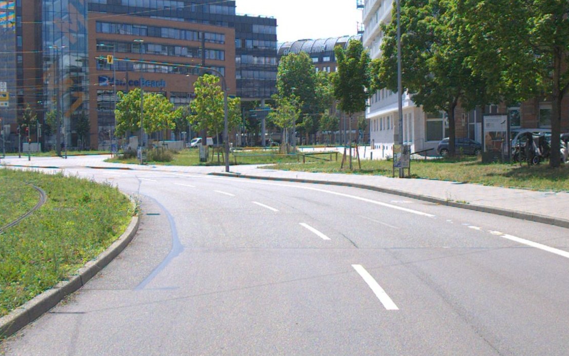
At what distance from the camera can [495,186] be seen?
2575cm

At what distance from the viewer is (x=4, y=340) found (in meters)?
5.84

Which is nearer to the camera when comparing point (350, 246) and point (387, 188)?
point (350, 246)

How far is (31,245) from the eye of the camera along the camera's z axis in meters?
11.0

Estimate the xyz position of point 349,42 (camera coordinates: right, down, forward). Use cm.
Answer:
(317, -631, 3984)

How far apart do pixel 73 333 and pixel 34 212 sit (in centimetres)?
1050

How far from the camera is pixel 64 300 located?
797 centimetres

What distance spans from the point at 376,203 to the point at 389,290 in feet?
45.0

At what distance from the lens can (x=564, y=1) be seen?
90.6 ft

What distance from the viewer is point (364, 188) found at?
95.7 ft

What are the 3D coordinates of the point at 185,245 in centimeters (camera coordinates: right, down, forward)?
(-152, 99, 1267)

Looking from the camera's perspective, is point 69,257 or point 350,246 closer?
point 69,257

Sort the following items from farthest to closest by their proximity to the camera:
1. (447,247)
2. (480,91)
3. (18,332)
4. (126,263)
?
(480,91)
(447,247)
(126,263)
(18,332)

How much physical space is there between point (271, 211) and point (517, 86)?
18589 millimetres

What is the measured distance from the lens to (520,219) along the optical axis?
1765cm

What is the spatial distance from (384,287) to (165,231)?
6.51 m

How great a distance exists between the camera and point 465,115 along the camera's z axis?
213 ft

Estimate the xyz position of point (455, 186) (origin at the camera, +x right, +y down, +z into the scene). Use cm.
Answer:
(560, 25, 2677)

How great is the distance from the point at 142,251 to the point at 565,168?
75.4 ft

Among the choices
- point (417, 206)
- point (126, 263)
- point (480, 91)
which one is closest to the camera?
point (126, 263)

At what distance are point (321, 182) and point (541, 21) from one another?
10.7m

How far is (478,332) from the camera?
6909 millimetres
